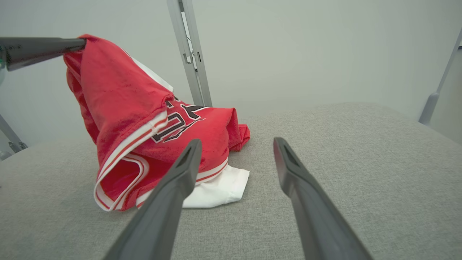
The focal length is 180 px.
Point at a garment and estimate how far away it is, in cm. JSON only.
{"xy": [143, 125], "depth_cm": 19.6}
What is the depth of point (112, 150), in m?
0.190
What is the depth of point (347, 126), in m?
0.352
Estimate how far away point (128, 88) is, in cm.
20.7
